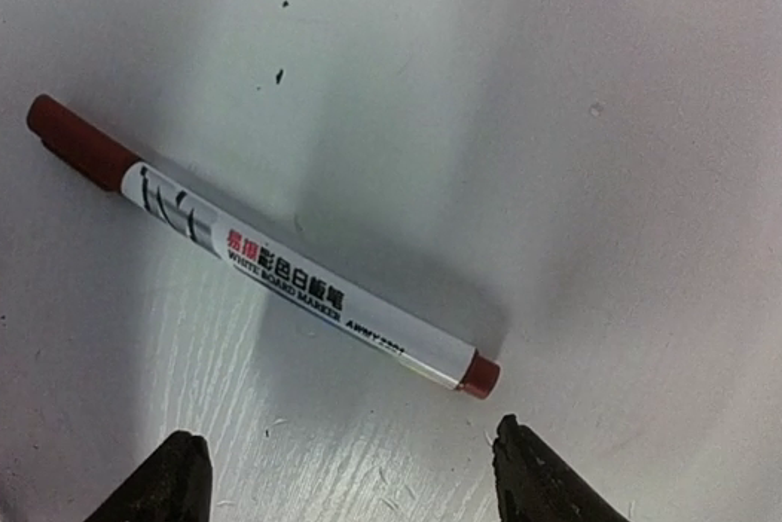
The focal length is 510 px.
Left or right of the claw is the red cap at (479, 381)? right
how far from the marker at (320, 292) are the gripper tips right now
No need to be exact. 4 cm
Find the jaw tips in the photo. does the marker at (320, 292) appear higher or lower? higher
